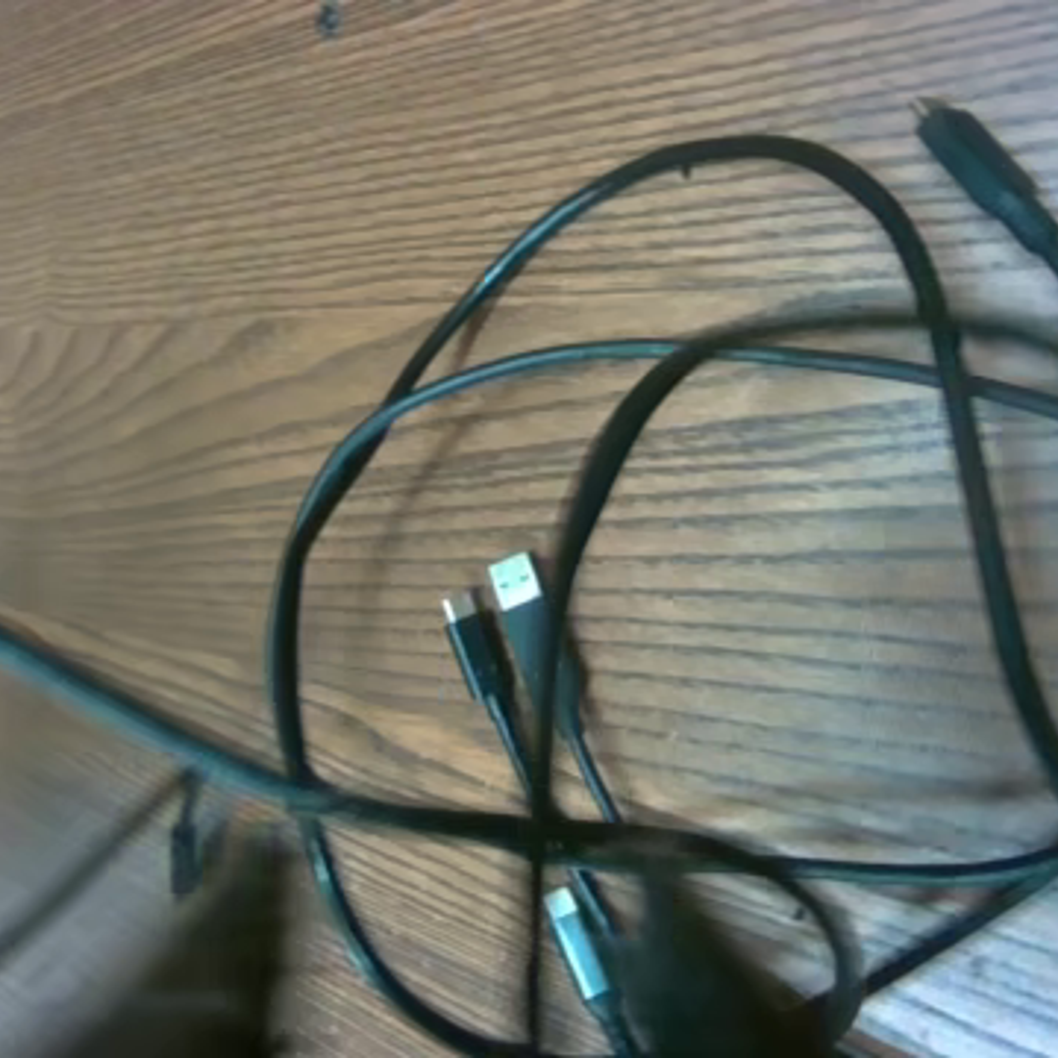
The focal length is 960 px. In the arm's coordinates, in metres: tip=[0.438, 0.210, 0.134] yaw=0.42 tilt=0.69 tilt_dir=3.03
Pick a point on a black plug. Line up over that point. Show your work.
Black plug: at (971, 157)
Going straight down, the gripper lands at: (851, 634)
Gap right in the image ≈ 0.020 m
Gap up in the image ≈ 0.098 m
Image right, in the arm's axes = (cos(yaw), sin(yaw)) = (cos(0.42), sin(0.42)) = (0.913, 0.408)
Image up, in the arm's axes = (-sin(yaw), cos(yaw)) = (-0.408, 0.913)
Move = gap right × image right + gap up × image up = 0.020 × (0.913, 0.408) + 0.098 × (-0.408, 0.913) = (-0.022, 0.098) m
New position = tip + move = (0.438, 0.210) + (-0.022, 0.098) = (0.416, 0.308) m
Length of the move = √((-0.022)² + 0.098²) = 0.100 m
Already lined up (within 0.02 m)? 0.100 ≥ 0.02, so no
